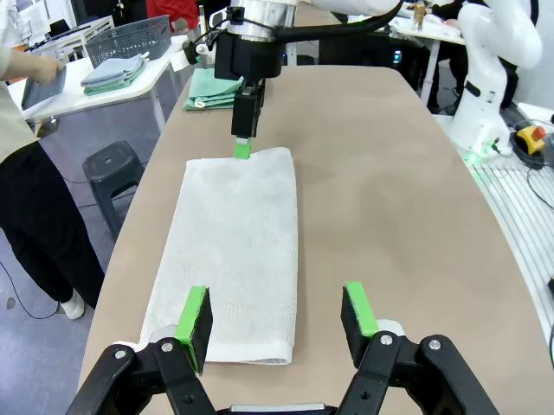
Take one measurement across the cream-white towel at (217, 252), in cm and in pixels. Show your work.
Real span: about 18.4 cm
Edge pixels: (164, 250), (297, 257)
Span in pixels = sqrt((297 - 164)^2 + (257 - 250)^2) = 133 px
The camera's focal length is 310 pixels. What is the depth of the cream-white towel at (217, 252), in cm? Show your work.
Depth = focal length * real span / span in pixels = 310 * 18.4 / 133 = 42.9 cm
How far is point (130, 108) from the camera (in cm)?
257.3
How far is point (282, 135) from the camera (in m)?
0.587
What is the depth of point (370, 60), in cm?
171.8
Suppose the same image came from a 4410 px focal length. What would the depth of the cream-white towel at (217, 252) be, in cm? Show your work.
Depth = focal length * real span / span in pixels = 4410 * 18.4 / 133 = 610.1 cm
